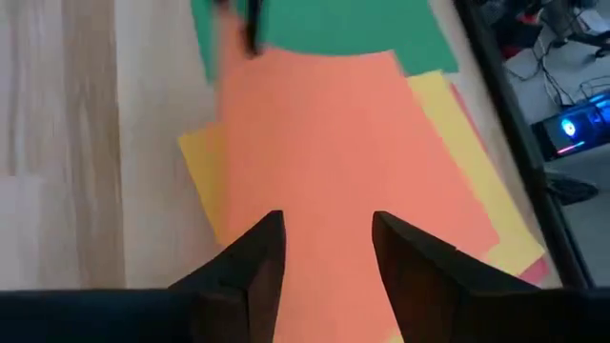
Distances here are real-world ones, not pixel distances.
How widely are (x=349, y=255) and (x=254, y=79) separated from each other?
17.1 centimetres

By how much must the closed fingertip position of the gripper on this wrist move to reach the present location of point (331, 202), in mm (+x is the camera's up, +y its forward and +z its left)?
(-6, 149, -13)

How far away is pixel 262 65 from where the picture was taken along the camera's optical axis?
0.921ft

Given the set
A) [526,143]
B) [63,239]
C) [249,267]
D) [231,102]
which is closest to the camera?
[249,267]

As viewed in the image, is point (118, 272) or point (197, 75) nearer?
point (118, 272)

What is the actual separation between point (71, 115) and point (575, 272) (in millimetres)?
483

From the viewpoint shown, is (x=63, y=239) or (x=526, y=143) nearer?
(x=63, y=239)

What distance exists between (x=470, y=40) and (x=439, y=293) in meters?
0.449

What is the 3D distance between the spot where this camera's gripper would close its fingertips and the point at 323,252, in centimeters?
13.8

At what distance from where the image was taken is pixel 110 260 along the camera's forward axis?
201mm

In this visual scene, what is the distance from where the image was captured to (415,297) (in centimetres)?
7.5

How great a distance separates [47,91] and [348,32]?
0.908 ft

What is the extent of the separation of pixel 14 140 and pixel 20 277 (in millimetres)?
89

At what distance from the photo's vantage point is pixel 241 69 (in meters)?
0.271

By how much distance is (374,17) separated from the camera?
36.0 cm

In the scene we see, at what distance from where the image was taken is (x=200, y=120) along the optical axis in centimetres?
24.7

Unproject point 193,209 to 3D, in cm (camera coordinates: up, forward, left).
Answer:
(-2.7, 22.8, 8.1)

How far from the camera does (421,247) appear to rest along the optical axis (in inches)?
2.95

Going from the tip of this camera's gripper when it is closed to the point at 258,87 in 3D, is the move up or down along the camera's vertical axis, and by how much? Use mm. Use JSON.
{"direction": "up", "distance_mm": 94}

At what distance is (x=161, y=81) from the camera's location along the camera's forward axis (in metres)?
0.250

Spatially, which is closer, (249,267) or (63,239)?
(249,267)

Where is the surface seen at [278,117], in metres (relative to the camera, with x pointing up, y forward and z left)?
(0.048, 0.269, 0.021)

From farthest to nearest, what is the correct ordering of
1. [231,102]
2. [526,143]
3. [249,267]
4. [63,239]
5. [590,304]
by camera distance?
[526,143], [231,102], [63,239], [249,267], [590,304]

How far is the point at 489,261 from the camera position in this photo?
0.980 ft

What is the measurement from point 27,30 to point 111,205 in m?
0.149

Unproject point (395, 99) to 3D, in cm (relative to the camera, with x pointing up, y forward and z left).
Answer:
(7.8, 32.7, -9.8)

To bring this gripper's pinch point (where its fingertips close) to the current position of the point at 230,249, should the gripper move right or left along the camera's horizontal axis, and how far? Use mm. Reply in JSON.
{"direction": "left", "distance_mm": 28}
